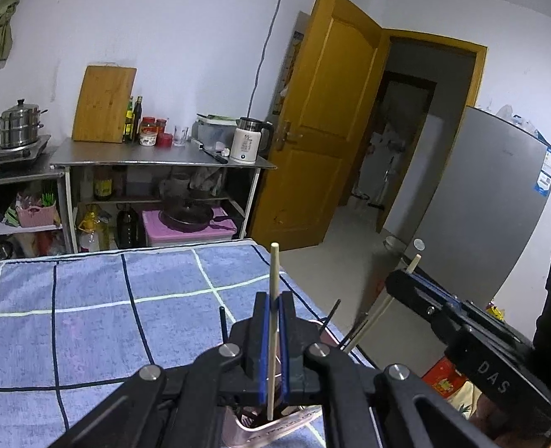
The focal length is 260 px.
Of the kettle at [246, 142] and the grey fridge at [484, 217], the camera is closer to the grey fridge.
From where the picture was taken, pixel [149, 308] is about 40 cm away.
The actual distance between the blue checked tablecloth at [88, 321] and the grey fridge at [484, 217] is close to 126 cm.
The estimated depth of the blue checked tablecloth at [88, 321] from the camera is 32 cm.
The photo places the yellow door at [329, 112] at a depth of 157 cm.
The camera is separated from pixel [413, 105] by 270 cm.
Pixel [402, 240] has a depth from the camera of 280 cm.
